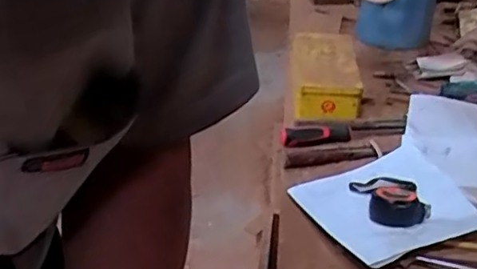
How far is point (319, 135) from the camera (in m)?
0.904
